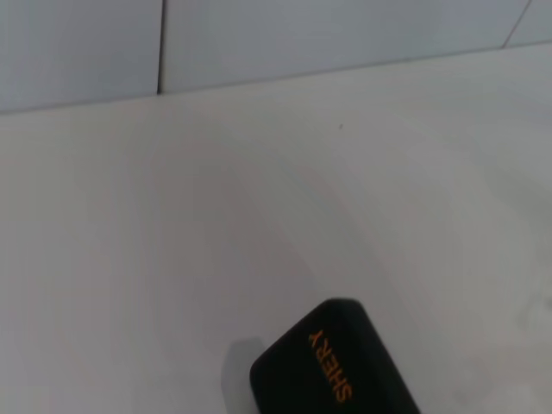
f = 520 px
Which of these is closer to the viewer: pixel (x=37, y=327) or pixel (x=392, y=136)?
Pixel (x=37, y=327).
the depth at pixel (x=178, y=179)? A rough figure will do.
About 35 centimeters.
Which lies at the greater depth: pixel (x=66, y=272) or pixel (x=423, y=195)?
Pixel (x=423, y=195).
Is pixel (x=349, y=175) less than 20 centimeters away from where the picture was taken? Answer yes or no.
No.
What is the true 3D distance from pixel (x=178, y=179) to pixel (x=349, y=175)? A rough figure will do.
About 13 centimeters.
